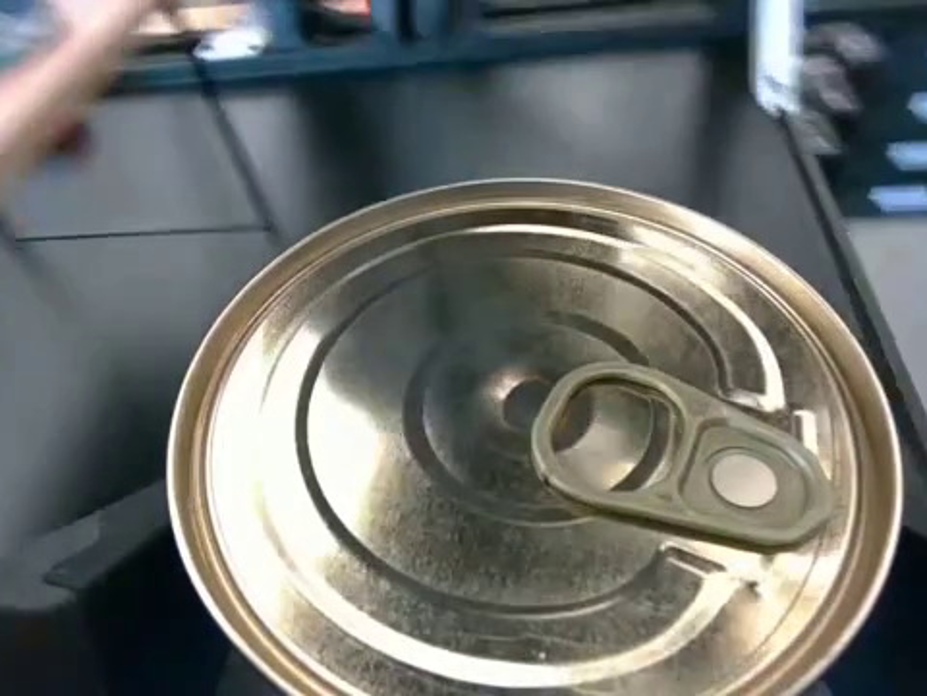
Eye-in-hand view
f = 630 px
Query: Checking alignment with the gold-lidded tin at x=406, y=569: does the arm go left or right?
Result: left
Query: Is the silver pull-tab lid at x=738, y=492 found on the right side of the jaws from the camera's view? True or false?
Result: true
